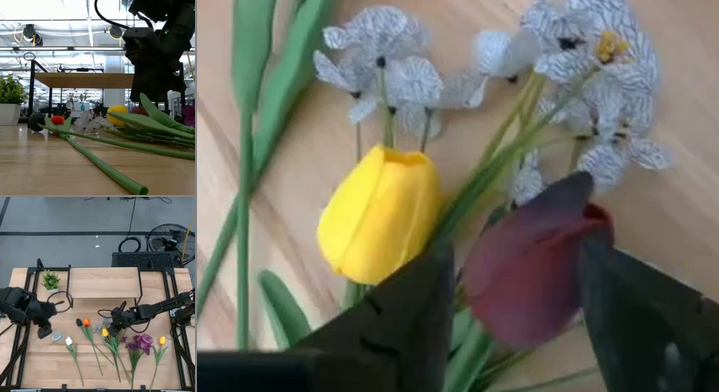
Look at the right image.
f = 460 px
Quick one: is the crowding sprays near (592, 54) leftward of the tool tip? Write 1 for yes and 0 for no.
0
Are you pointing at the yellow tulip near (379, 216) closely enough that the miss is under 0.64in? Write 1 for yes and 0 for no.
0
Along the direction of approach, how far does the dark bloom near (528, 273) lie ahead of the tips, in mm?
Roughly 6mm ahead of the tips.
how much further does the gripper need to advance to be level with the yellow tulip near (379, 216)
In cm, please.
3.2cm more.
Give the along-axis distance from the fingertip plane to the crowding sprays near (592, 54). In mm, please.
Roughly 63mm.
